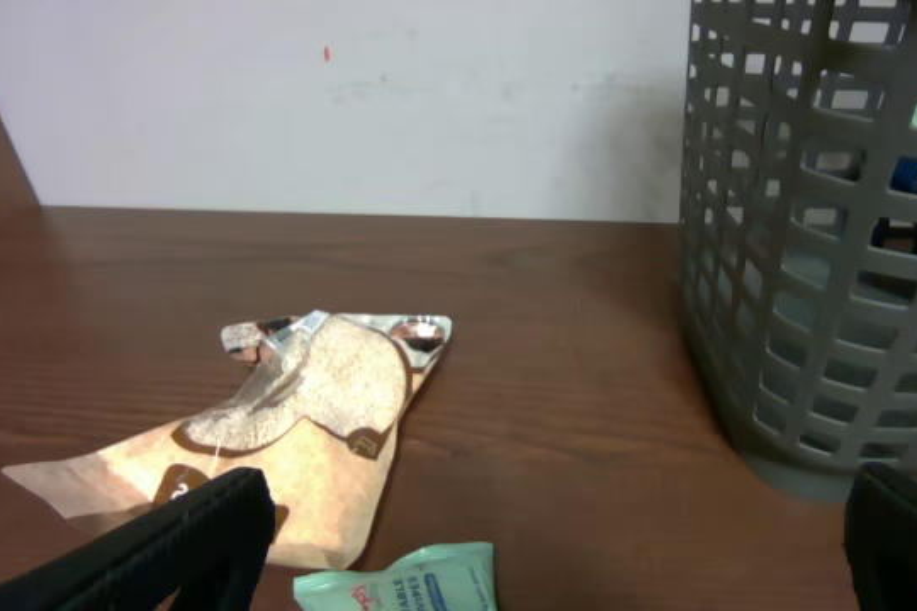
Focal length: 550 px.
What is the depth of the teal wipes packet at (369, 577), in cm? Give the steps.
Real size ≈ 8.2 cm
Edges: (298, 577), (491, 577)
Size in the image = 491 − 298 = 193 px
Depth = focal length × real size ÷ size in the image = 550 × 8.2 ÷ 193 = 23.4 cm
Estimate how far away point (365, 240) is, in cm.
56.6
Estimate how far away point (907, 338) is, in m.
0.220
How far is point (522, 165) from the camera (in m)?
0.583
